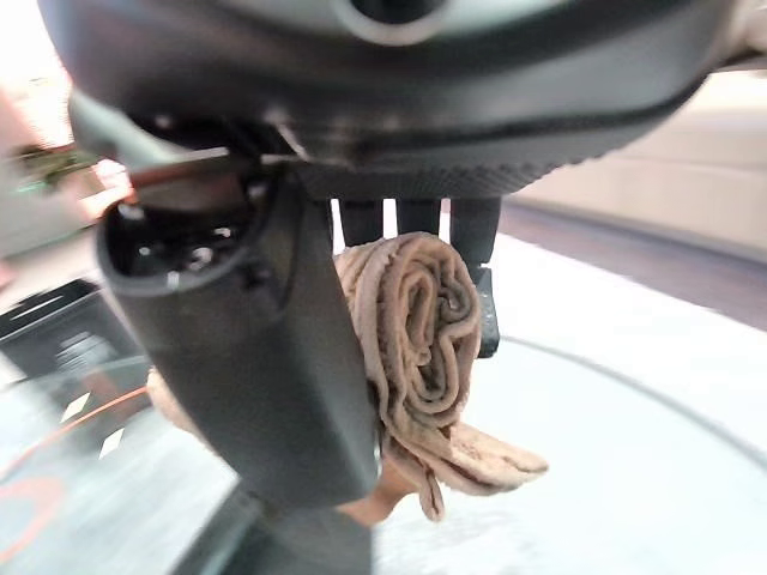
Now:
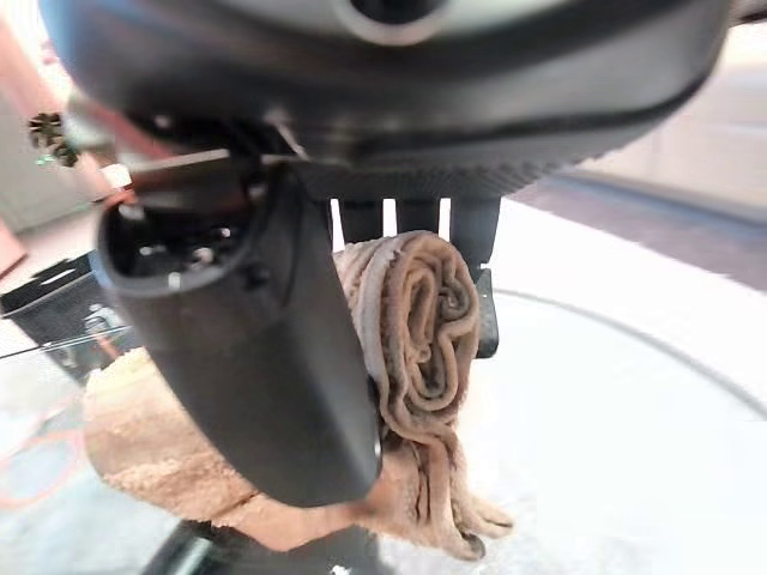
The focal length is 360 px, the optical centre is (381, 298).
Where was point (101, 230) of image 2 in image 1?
on the gripper
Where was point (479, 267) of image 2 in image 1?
on the gripper
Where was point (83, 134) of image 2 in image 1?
on the gripper
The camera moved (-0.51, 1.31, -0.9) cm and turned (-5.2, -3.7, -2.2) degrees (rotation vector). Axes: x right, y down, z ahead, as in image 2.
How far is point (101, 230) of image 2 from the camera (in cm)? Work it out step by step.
Match in image 1: it moves with the camera, so can't triangulate
Depth by eye ~ 6.0 cm
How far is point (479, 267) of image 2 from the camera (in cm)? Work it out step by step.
Match in image 1: it moves with the camera, so can't triangulate
Depth by eye ~ 12.2 cm
